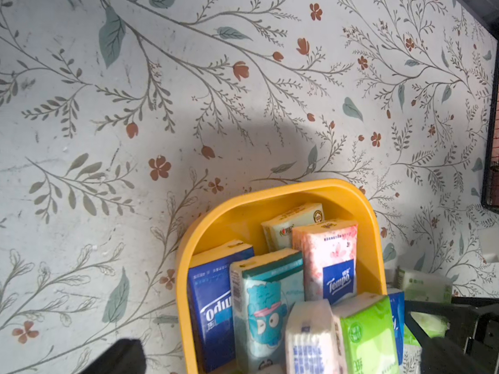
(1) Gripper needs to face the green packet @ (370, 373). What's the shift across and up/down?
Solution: 6.3cm to the right / 11.0cm down
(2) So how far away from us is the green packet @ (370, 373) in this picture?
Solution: 20.1cm
